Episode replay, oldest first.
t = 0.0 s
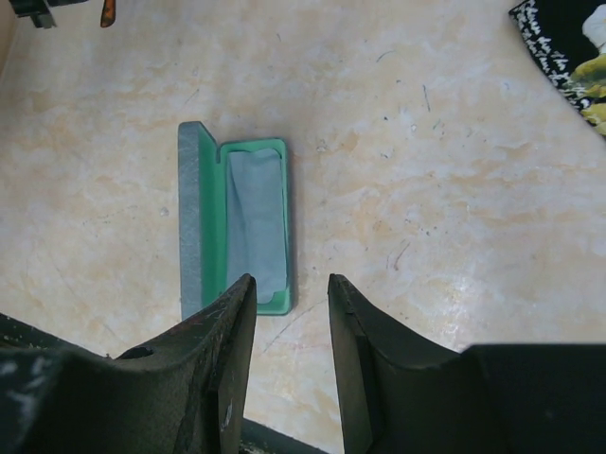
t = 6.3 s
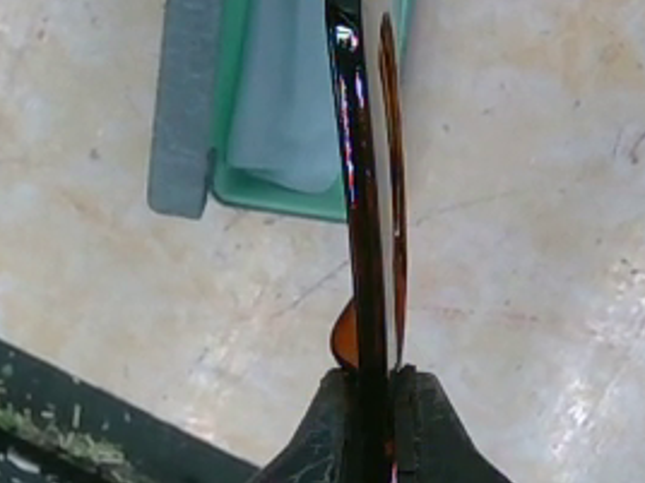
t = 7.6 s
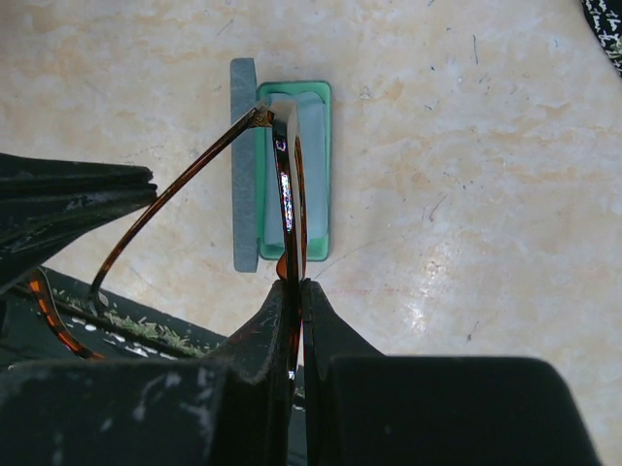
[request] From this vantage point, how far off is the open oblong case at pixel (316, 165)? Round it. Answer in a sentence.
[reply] The distance between the lens and the open oblong case at pixel (316, 165) is 0.35 m.
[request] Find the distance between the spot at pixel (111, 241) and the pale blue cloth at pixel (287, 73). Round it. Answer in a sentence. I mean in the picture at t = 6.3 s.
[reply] As the crow flies, the spot at pixel (111, 241) to the pale blue cloth at pixel (287, 73) is 0.10 m.
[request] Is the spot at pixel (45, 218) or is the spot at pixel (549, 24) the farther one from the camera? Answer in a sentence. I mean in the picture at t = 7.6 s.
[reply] Out of the spot at pixel (45, 218) and the spot at pixel (549, 24), the one further from the camera is the spot at pixel (549, 24).
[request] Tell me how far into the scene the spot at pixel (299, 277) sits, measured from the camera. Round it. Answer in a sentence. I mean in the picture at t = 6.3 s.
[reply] The distance between the lens and the spot at pixel (299, 277) is 0.38 m.
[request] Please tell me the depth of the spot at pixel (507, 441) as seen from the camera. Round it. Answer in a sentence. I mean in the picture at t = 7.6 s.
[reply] The spot at pixel (507, 441) is at a depth of 0.03 m.
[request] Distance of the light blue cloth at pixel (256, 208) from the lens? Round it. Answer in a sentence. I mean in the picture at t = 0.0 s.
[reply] The estimated depth of the light blue cloth at pixel (256, 208) from the camera is 0.35 m.
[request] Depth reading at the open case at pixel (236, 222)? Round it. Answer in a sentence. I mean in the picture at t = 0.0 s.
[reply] In camera coordinates, the open case at pixel (236, 222) has a depth of 0.34 m.
